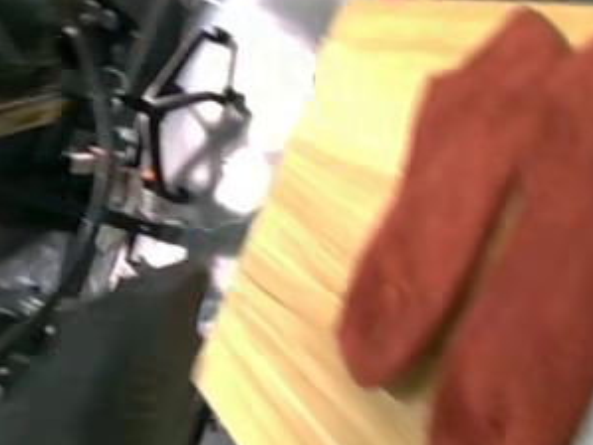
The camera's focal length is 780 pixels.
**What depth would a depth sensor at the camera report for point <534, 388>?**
Estimated at 27.7 centimeters.

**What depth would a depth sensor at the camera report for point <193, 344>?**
Estimated at 9.8 centimeters.

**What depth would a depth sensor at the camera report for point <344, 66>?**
Estimated at 51.6 centimeters.

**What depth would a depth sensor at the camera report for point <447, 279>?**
Estimated at 34.7 centimeters.

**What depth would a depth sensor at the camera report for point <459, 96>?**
Estimated at 37.9 centimeters.

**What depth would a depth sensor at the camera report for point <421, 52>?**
Estimated at 43.2 centimeters.

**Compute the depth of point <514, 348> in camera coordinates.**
It's 29.3 centimeters away.

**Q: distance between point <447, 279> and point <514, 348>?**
Estimated: 6.1 centimeters.

